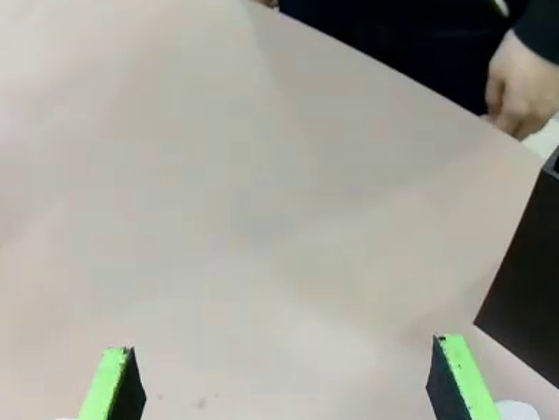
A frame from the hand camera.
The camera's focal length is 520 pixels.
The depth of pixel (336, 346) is 30.5 centimeters.
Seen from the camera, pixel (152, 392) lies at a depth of 29.8 centimeters.
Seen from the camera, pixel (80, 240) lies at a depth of 37.4 centimeters.
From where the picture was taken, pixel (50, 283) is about 35.3 centimeters away.
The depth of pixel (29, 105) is 48.8 centimeters.
